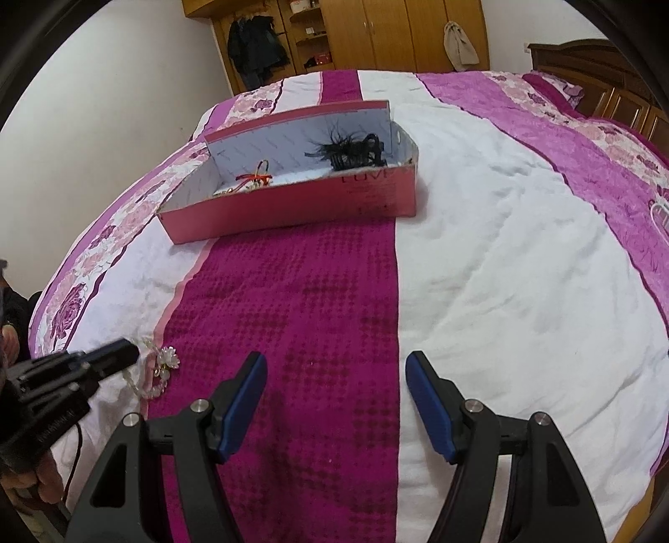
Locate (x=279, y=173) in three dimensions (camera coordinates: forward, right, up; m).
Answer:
(0.328, -0.078, 0.164)

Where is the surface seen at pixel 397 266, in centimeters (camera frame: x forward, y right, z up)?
(17.1, 4.3, 1.6)

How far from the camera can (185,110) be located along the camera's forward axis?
1.695 meters

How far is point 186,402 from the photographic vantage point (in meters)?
0.129

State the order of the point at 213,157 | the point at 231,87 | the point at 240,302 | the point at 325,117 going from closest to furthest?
the point at 240,302 → the point at 325,117 → the point at 213,157 → the point at 231,87

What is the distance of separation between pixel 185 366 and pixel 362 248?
15.4cm

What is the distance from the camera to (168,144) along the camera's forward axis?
5.271 ft

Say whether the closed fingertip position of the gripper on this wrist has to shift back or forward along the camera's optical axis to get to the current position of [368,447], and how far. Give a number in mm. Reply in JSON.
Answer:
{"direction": "back", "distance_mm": 28}

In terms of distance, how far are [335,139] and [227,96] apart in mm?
3231

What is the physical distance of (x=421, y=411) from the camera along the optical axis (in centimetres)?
9.0

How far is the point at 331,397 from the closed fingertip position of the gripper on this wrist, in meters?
0.020

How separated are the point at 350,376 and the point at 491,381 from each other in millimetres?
74

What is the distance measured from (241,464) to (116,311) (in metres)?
0.216

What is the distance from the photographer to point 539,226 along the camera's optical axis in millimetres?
171

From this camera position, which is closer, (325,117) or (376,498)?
(376,498)

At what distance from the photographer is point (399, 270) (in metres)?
0.168

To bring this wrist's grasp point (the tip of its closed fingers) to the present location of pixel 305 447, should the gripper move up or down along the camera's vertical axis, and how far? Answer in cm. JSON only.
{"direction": "down", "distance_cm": 3.9}

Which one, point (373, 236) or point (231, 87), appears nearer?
point (373, 236)

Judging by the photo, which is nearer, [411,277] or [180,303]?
[411,277]

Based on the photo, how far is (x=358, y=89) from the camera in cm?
85.9

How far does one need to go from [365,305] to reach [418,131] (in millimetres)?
381

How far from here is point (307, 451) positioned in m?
0.104

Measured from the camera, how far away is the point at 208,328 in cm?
16.4

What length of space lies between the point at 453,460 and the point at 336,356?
87 mm

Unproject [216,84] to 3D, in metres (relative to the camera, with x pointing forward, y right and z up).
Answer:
(2.015, -1.373, 2.390)

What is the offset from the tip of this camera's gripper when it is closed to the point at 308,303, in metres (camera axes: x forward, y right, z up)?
(0.034, -0.018, 0.028)

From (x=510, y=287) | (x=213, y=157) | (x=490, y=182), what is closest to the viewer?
(x=510, y=287)
